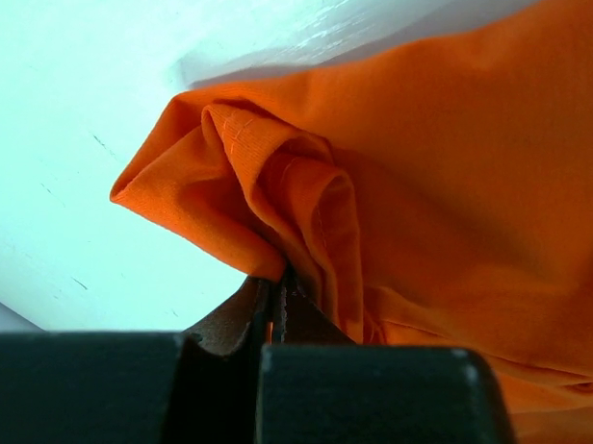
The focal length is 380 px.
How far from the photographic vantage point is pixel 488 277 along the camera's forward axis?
0.400 feet

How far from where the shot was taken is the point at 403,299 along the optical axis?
13.9 centimetres

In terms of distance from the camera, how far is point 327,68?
0.294 feet

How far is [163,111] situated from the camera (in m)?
0.11

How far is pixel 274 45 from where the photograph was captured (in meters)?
0.09

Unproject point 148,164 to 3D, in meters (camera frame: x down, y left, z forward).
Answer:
(-0.018, 0.045, 0.115)

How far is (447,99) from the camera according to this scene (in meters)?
0.09

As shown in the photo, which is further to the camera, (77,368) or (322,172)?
(322,172)

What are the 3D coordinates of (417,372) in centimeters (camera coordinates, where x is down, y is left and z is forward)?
(1.3, -1.0, 3.2)

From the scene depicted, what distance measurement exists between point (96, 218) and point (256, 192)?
0.11m

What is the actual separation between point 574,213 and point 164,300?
21.3 centimetres

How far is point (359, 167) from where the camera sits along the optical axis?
0.11m

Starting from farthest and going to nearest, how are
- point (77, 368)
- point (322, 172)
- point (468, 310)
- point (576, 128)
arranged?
1. point (468, 310)
2. point (322, 172)
3. point (576, 128)
4. point (77, 368)

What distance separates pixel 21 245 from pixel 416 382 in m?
0.30

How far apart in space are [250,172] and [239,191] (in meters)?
0.02

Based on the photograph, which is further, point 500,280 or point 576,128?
point 500,280

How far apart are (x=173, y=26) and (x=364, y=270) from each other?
0.10 meters

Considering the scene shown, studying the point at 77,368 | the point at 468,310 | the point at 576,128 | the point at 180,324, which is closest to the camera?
the point at 77,368

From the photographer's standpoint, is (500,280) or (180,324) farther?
(180,324)

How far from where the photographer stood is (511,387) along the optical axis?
152 mm

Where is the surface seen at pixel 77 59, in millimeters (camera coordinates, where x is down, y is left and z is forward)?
(-50, 67, 114)

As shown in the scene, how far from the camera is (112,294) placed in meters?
0.26

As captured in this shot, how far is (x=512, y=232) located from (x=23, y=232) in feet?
0.87
